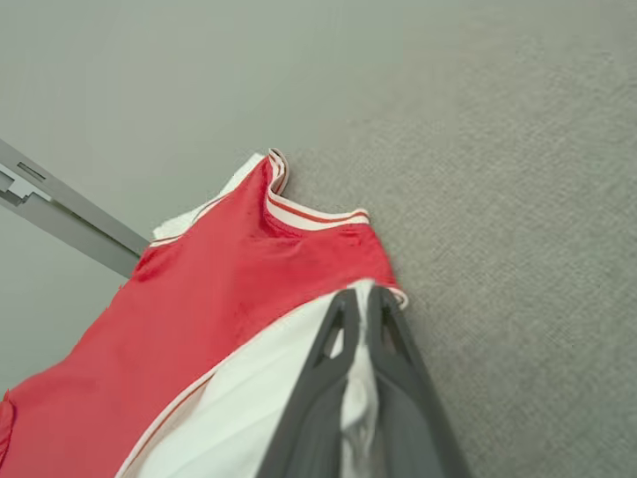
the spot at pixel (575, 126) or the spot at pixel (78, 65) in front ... the spot at pixel (575, 126)
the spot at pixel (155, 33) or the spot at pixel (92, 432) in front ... the spot at pixel (92, 432)
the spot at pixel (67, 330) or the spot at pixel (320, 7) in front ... the spot at pixel (320, 7)
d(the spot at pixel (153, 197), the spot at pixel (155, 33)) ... 23.8 cm
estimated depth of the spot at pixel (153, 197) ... 70.9 cm
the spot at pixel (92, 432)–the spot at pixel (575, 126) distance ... 32.1 cm
